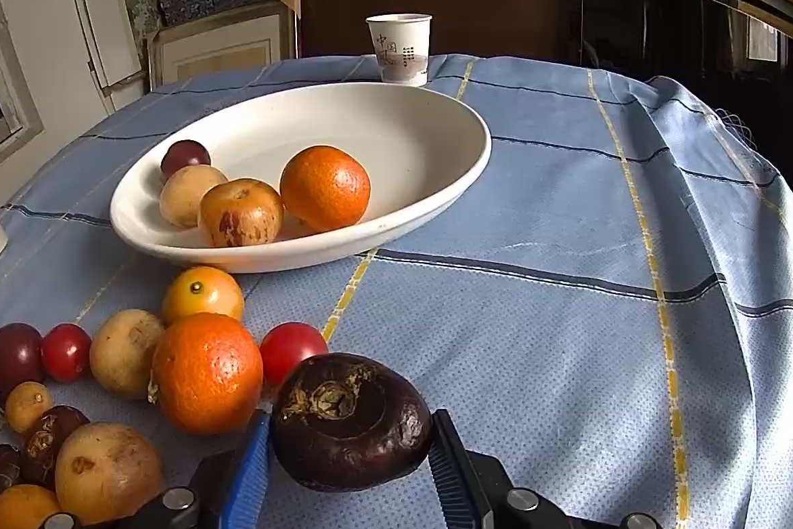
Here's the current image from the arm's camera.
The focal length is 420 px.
Turn this picture upside down. Is the tan round fruit seen at column 107, row 466 then on the left or right of the paper cup?
=> right
If a plate must go to the left of both the paper cup and the tan round fruit seen at column 107, row 466 in the image, which one must it go beside, the tan round fruit seen at column 107, row 466 or the paper cup?
=> the tan round fruit
Would a student be correct in claiming the camera is closer to the dark purple fruit seen at column 351, row 422 than to the paper cup?
=> yes
Suppose a radar at the camera lens pinged once. Would the echo off the paper cup arrive before the echo off the tan round fruit seen at column 107, row 466?
=> no
